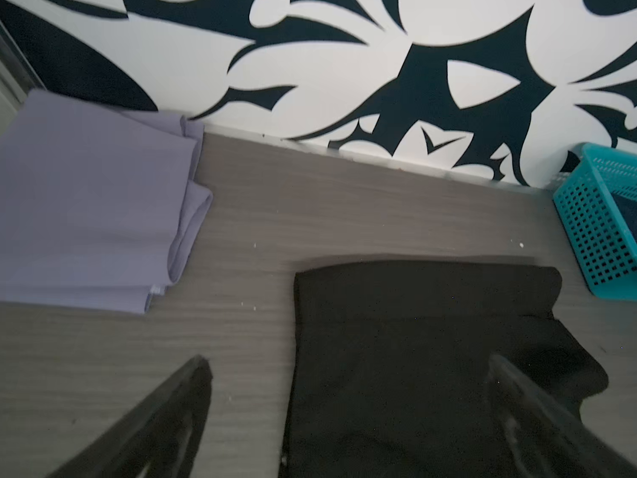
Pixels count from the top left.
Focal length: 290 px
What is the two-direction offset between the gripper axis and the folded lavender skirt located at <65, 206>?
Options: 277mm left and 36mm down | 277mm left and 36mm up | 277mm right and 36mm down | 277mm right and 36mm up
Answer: 277mm left and 36mm down
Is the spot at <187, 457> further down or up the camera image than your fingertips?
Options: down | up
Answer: down
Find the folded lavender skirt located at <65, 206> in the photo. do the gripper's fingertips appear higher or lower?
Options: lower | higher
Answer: lower
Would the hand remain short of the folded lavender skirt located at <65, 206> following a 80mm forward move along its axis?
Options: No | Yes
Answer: Yes
